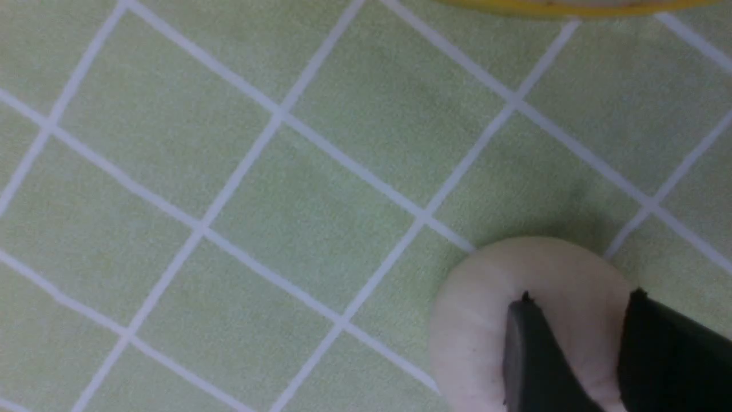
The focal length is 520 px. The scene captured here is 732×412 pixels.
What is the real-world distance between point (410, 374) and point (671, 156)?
9.7 cm

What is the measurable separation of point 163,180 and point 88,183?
22mm

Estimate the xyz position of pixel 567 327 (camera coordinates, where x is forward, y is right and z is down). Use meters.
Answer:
(0.125, 0.046, 0.027)

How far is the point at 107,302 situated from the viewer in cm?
15.5

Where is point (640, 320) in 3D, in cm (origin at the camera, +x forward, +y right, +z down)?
(11.4, 5.8, 2.3)

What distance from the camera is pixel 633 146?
14.3cm

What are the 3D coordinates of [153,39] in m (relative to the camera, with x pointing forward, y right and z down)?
(0.142, -0.061, -0.048)

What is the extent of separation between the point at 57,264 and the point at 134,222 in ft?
0.088

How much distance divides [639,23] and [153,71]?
13.1 centimetres

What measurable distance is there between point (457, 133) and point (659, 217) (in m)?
0.062

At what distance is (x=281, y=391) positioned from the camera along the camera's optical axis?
159 mm

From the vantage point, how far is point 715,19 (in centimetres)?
13.7

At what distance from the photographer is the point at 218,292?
0.154m

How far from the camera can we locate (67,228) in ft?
0.496

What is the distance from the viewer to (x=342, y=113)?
0.470 ft

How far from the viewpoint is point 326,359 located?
157 millimetres

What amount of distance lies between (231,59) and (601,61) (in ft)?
0.328

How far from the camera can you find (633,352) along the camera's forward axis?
117mm
